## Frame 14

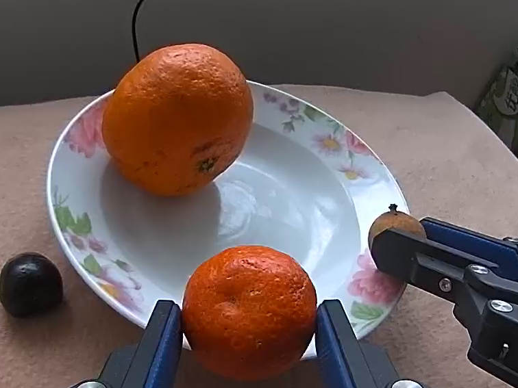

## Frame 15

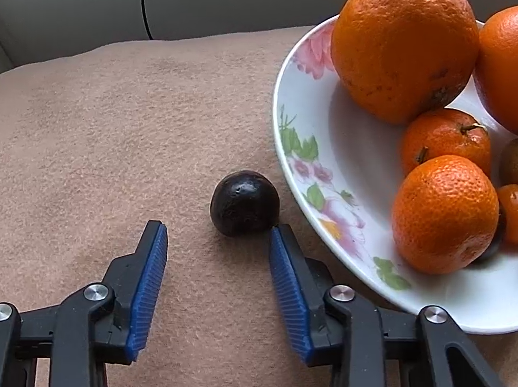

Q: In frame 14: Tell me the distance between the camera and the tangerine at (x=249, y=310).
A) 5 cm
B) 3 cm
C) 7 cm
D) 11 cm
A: D
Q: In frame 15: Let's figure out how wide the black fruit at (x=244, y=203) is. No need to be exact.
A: 3 cm
